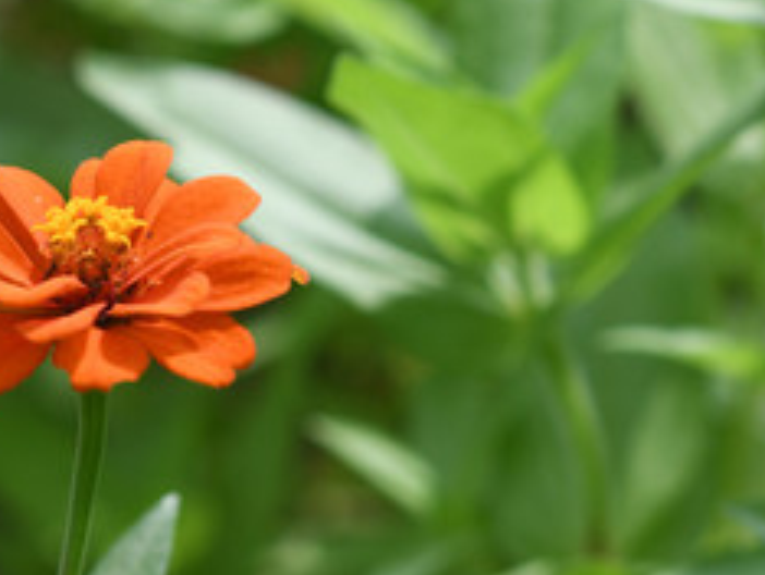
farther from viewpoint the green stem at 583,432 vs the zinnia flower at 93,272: The green stem
